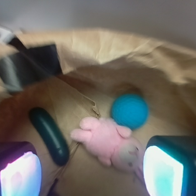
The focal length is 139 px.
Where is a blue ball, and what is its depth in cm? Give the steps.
Pixel: (129, 110)
Opposite edges: (112, 103), (148, 117)
Apparent span = sqrt((148 - 112)**2 + (117 - 103)**2) = 39 px
Real span ~ 3.9 cm
Distance from the camera = focal length * real span / apparent span = 139 * 3.9 / 39 = 13.9 cm
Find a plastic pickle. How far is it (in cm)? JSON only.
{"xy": [49, 136], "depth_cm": 15.1}
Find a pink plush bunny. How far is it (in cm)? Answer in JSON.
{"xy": [110, 141], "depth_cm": 13.8}
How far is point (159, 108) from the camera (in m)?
0.164
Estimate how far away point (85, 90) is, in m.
0.177
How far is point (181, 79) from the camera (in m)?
0.099
